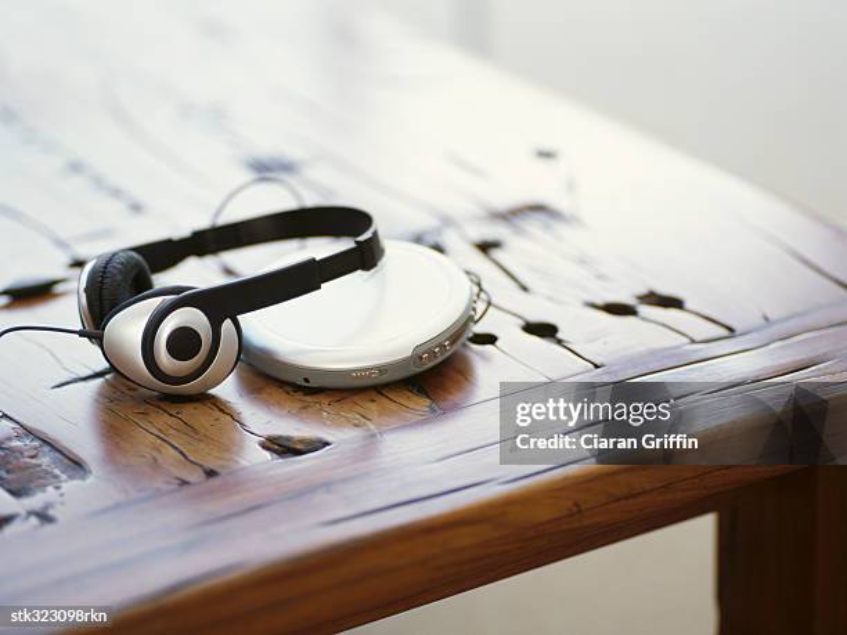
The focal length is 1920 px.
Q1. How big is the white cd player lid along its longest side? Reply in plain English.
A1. I'd say 0.130 metres.

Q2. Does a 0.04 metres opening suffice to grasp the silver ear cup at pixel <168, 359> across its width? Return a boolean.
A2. False

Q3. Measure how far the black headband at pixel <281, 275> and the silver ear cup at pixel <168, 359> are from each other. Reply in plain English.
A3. Approximately 0.079 metres.

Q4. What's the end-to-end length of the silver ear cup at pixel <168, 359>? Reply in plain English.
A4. My estimate is 0.074 metres.

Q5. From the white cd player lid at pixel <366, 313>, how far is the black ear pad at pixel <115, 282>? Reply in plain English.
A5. Approximately 0.142 metres.

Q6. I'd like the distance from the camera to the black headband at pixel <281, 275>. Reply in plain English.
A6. It's 1.054 metres away.

